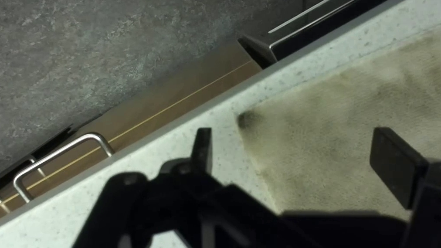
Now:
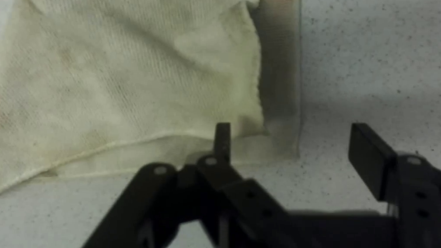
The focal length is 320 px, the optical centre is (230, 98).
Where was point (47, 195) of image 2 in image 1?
out of view
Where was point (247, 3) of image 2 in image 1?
out of view
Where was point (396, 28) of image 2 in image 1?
out of view
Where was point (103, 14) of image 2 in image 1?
out of view
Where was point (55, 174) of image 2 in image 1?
out of view
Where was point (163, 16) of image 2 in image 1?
out of view
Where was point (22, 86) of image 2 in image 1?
out of view
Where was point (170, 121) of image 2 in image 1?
out of view
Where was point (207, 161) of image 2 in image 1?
on the gripper
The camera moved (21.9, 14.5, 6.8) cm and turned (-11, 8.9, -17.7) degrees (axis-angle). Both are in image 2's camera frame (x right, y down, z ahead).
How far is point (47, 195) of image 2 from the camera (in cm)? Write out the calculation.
In image 1: out of view, so can't triangulate
Depth ~ 25.0 cm
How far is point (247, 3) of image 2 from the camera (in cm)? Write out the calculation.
In image 1: out of view, so can't triangulate
Depth ~ 19.6 cm
